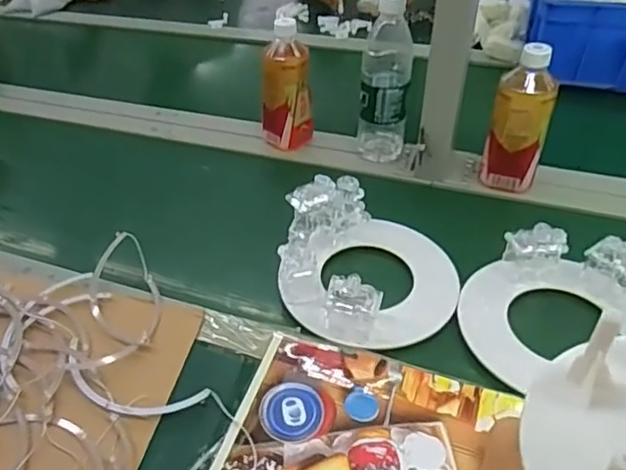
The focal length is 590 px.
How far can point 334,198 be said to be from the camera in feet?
2.242

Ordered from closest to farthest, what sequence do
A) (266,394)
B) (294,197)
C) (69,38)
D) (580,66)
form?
(266,394) < (294,197) < (580,66) < (69,38)

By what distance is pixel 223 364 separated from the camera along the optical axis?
0.585 m

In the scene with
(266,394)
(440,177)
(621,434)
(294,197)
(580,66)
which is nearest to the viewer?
(621,434)

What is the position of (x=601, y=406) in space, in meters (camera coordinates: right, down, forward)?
(0.095, 0.057, 0.213)

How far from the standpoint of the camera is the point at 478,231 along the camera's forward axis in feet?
2.717

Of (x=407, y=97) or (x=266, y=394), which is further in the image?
(x=407, y=97)

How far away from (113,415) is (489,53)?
0.899 m

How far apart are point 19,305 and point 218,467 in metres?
0.293

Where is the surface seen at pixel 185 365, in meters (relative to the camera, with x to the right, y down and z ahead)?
(-0.128, 0.131, 0.581)

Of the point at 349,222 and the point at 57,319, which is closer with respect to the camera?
the point at 57,319

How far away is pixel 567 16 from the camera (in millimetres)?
919

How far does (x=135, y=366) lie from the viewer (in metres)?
0.575

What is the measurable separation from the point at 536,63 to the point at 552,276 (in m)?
0.243

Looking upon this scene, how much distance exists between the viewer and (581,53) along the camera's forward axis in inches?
37.16

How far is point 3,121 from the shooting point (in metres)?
0.860

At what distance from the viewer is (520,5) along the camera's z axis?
43.31 inches

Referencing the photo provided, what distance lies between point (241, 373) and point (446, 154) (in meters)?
0.398

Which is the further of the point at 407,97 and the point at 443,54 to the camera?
the point at 407,97

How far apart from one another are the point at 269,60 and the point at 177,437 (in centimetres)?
49.7

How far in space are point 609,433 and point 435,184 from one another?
0.617m

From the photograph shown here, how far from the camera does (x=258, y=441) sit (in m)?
0.524

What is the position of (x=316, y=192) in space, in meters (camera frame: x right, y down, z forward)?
(0.003, -0.047, 0.660)
